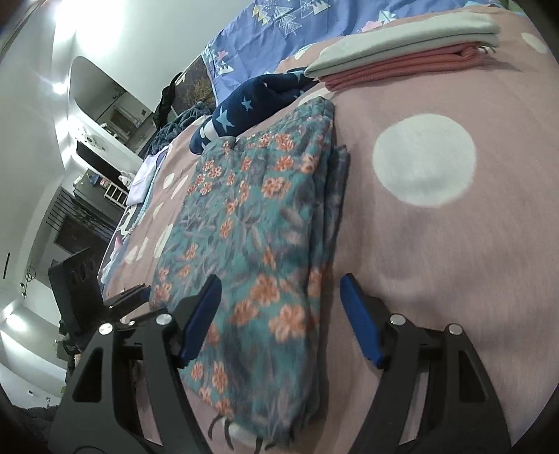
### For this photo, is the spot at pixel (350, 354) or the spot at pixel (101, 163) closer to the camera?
the spot at pixel (350, 354)

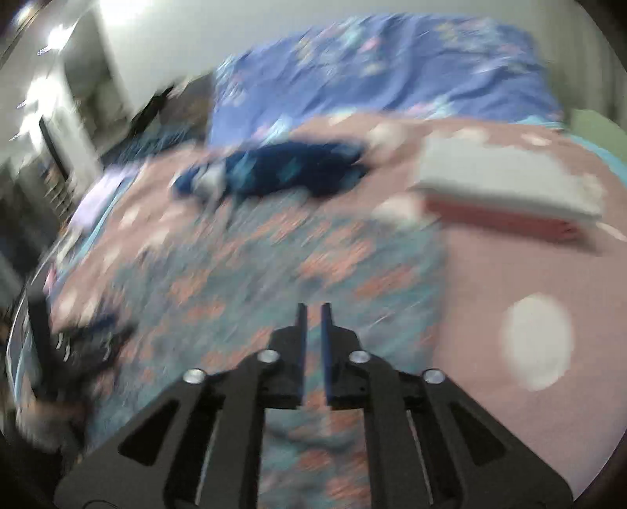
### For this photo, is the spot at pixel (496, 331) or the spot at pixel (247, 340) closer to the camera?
the spot at pixel (496, 331)

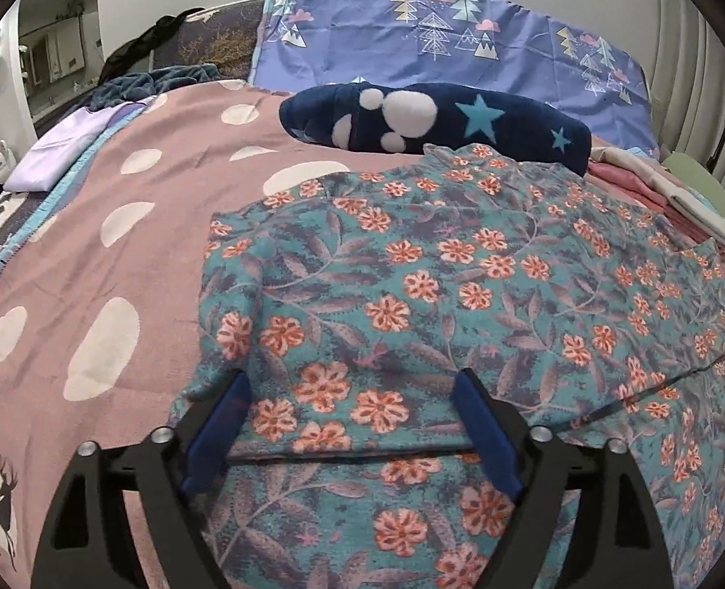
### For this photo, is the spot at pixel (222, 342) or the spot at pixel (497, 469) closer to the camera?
the spot at pixel (497, 469)

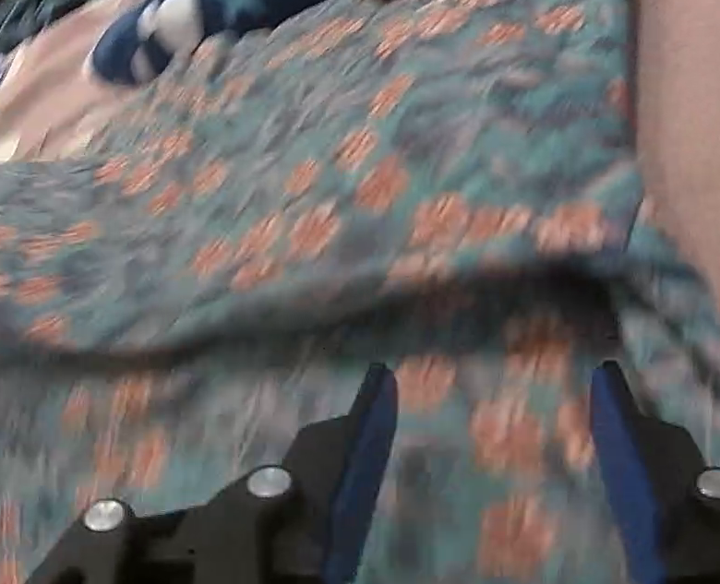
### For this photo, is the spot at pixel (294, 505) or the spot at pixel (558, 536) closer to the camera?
the spot at pixel (294, 505)

